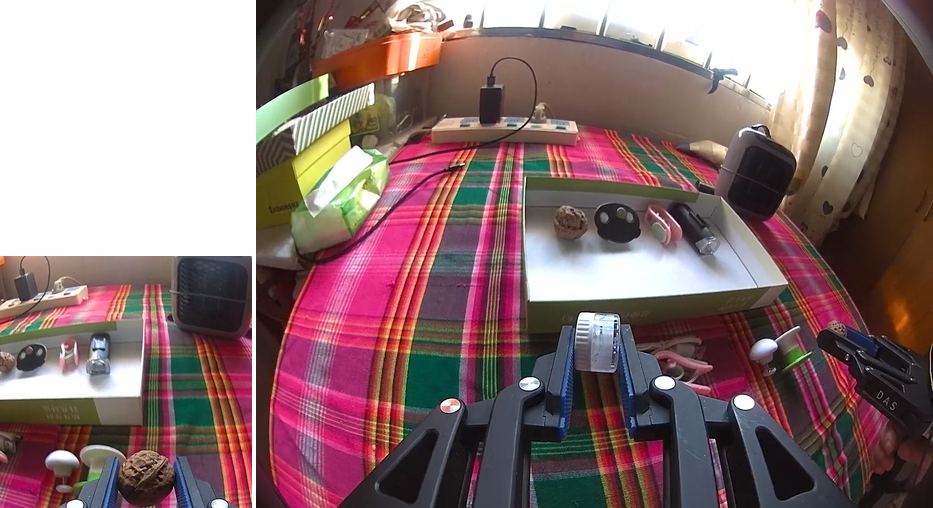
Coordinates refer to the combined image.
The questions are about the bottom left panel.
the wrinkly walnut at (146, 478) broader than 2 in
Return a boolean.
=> false
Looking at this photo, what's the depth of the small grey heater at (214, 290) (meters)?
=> 0.253 m
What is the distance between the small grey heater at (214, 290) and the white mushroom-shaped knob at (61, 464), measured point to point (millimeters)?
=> 267 mm
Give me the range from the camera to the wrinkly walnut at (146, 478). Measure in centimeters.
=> 10.3 cm
